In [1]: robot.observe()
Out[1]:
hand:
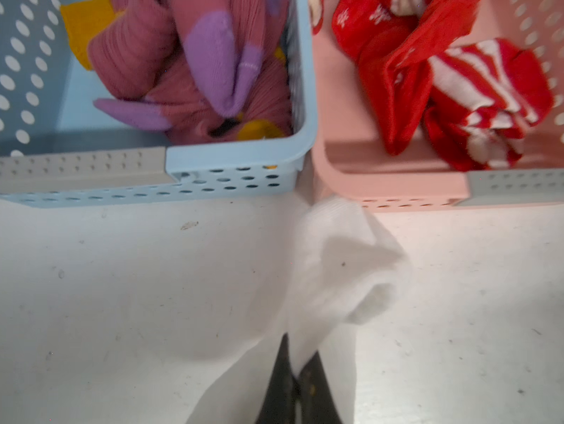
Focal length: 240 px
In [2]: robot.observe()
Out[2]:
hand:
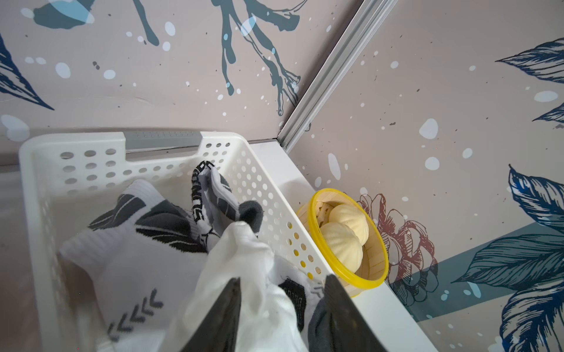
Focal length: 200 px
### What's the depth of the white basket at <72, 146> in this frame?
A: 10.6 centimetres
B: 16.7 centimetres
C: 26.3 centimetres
B

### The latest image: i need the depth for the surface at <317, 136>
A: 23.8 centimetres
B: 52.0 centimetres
B

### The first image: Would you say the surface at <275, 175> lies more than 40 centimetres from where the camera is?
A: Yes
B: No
B

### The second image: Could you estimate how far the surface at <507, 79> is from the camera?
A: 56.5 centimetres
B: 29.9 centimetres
B

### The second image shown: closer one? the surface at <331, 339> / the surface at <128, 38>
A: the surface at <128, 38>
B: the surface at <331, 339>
B

